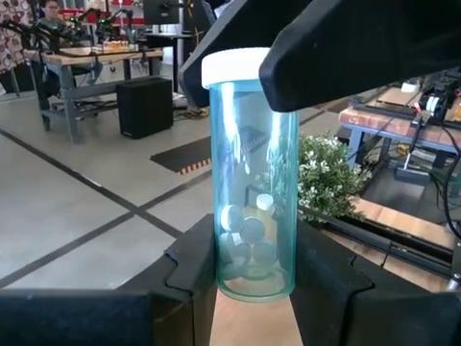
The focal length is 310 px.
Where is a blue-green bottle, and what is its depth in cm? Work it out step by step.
Location: (251, 183)
Edge pixels: (246, 48), (264, 300)
Span in pixels = sqrt((264 - 246)^2 + (300 - 48)^2) = 253 px
True span: about 6.6 cm
Depth = focal length * true span / span in pixels = 310 * 6.6 / 253 = 8.1 cm
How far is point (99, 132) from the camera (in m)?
3.412
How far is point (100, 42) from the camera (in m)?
3.430
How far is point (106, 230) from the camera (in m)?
1.915
